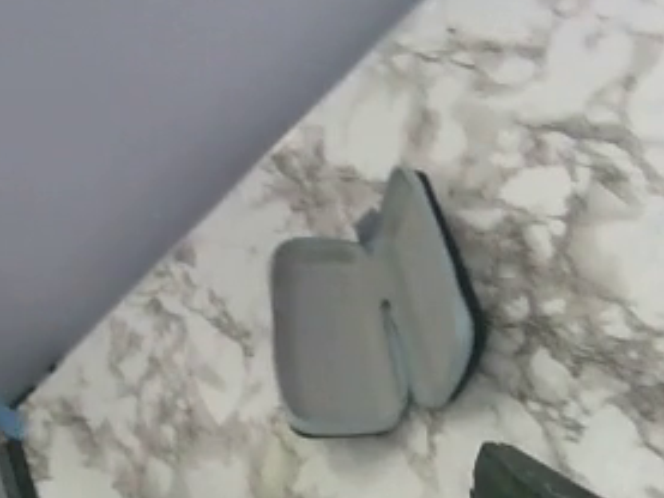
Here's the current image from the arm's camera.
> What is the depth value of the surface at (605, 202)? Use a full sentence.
The camera is separated from the surface at (605, 202) by 62.1 cm.
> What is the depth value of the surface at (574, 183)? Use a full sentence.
The camera is separated from the surface at (574, 183) by 64.6 cm.
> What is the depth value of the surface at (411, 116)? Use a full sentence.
The camera is separated from the surface at (411, 116) by 78.3 cm.
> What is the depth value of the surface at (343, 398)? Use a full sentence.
The camera is separated from the surface at (343, 398) by 63.0 cm.
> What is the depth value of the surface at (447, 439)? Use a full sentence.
The camera is separated from the surface at (447, 439) by 58.0 cm.
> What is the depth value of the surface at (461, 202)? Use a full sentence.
The camera is separated from the surface at (461, 202) by 69.4 cm.
